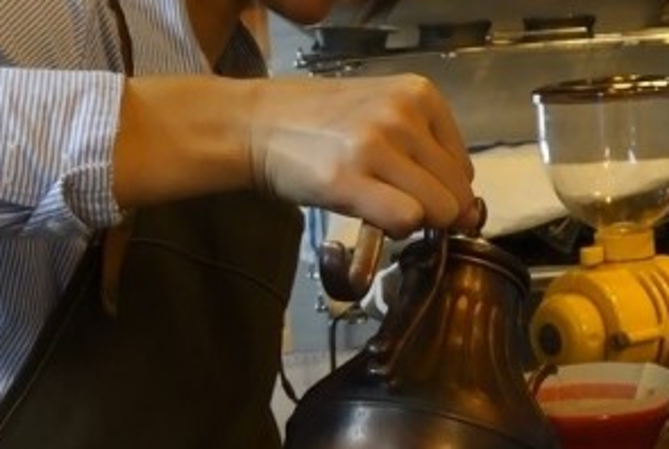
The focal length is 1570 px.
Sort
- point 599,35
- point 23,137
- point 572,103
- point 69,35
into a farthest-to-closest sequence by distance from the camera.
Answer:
1. point 599,35
2. point 572,103
3. point 69,35
4. point 23,137

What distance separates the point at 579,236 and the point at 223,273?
2.25 feet

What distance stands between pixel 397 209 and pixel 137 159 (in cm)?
12

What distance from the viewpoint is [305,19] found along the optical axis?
0.95 metres

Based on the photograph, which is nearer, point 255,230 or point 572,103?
point 255,230

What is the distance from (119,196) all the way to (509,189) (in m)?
0.96

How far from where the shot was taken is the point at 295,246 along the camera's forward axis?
1.08m

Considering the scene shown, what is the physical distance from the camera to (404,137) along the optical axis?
712 mm

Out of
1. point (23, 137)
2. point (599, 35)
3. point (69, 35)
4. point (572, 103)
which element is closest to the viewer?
point (23, 137)

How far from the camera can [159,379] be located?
0.93 m

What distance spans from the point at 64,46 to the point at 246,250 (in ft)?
0.68

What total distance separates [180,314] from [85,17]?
0.62 feet

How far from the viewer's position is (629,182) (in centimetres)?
146

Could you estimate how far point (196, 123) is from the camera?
0.71 meters

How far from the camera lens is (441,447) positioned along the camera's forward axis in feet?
2.34

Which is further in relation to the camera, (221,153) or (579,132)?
(579,132)

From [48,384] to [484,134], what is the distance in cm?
101

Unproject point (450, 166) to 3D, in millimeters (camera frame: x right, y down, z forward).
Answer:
(54, -27, 736)

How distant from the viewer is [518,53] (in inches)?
70.5

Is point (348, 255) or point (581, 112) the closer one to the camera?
point (348, 255)

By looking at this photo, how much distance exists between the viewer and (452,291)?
0.76m

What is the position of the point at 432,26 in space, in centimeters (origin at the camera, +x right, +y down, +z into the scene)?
(11, -22, 172)

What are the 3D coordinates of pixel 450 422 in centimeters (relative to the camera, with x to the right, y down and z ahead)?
(5, 9, 72)
